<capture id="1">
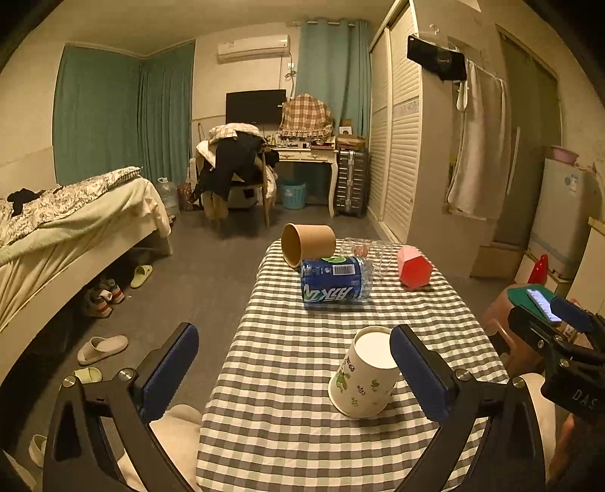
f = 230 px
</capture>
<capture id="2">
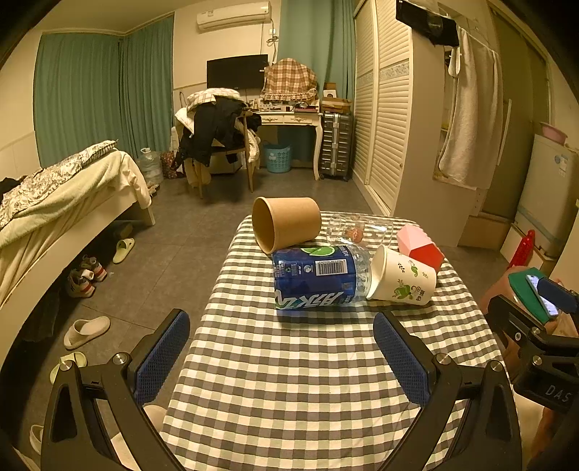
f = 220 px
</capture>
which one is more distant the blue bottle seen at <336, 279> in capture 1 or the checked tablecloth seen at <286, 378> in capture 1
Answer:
The more distant is the blue bottle.
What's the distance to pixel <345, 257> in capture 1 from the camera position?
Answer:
Maybe 15 inches.
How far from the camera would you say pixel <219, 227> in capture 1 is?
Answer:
81 inches, roughly.
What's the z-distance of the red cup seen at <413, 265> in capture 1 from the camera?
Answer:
About 15 inches from the camera.
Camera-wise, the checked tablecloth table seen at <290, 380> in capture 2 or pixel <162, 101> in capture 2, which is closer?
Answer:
The nearer one is the checked tablecloth table seen at <290, 380> in capture 2.
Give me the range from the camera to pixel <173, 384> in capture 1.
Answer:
Somewhere near 3 inches.
